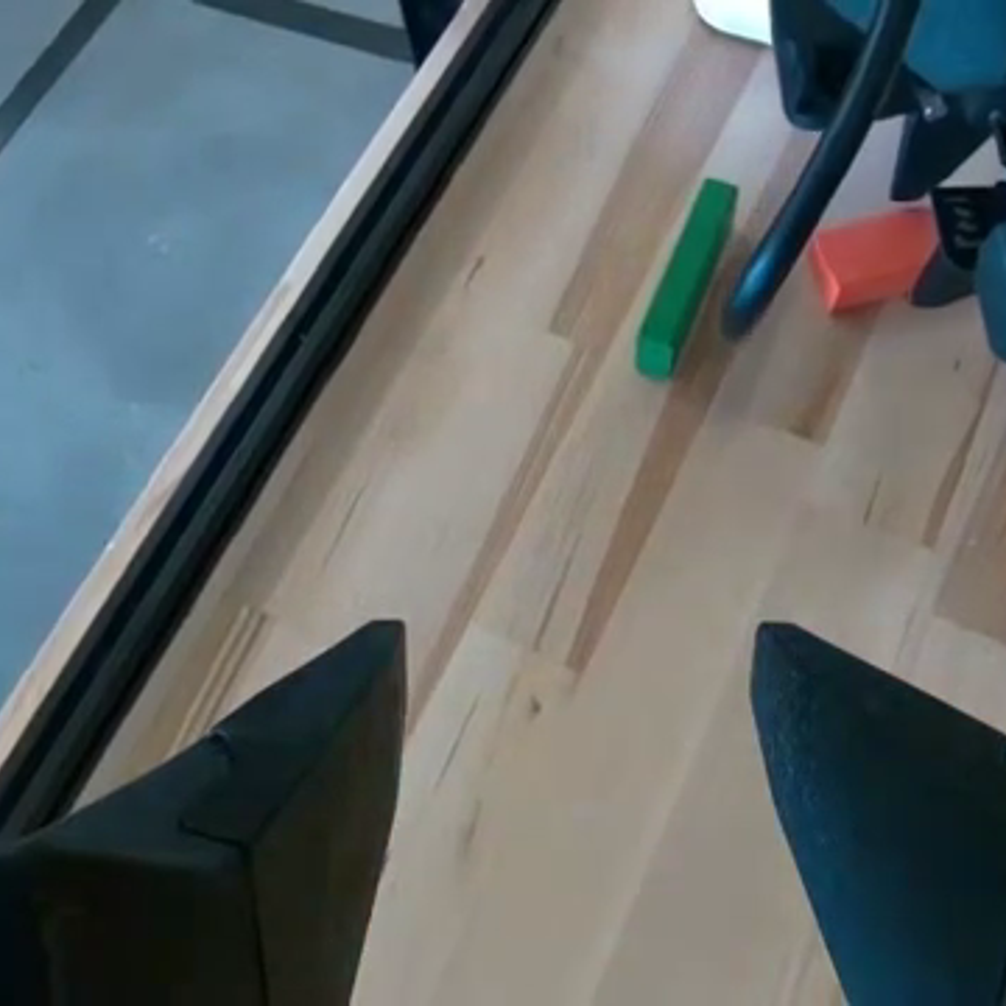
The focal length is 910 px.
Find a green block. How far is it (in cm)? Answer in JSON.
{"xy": [708, 227], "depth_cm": 34.0}
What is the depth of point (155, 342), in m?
1.470
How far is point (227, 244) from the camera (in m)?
1.525
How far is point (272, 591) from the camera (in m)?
0.334
